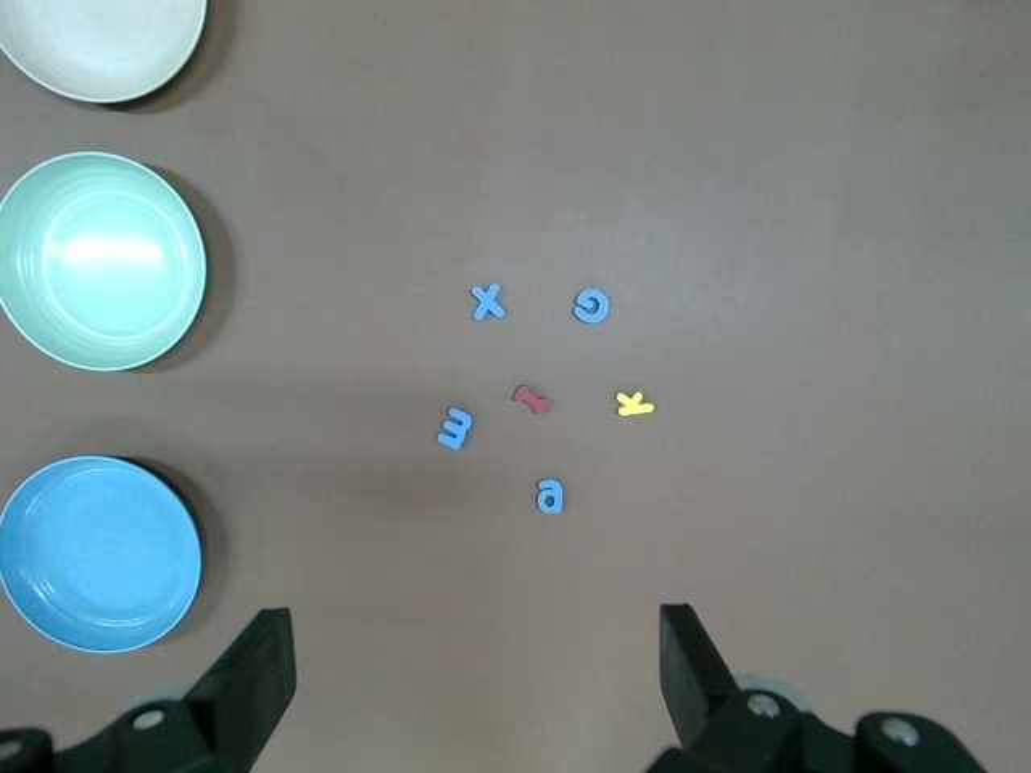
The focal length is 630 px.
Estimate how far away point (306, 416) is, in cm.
60.6
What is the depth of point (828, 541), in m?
0.615
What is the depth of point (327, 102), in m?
0.573
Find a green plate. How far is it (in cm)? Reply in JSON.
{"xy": [102, 248], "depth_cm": 58.5}
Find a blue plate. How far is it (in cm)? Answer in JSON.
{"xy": [99, 538], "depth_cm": 61.4}
